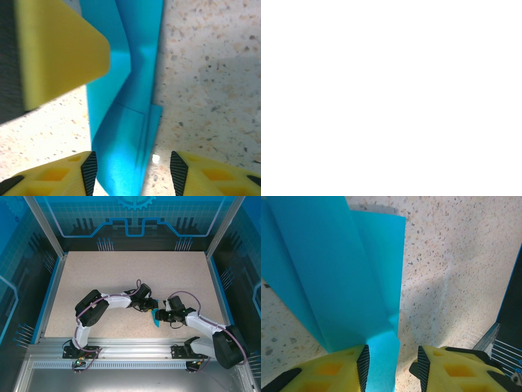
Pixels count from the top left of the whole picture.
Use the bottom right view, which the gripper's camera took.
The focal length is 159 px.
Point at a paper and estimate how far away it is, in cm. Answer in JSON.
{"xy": [342, 277], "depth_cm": 7.7}
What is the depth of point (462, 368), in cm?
6.8
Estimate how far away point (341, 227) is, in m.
0.07
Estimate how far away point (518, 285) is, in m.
0.44
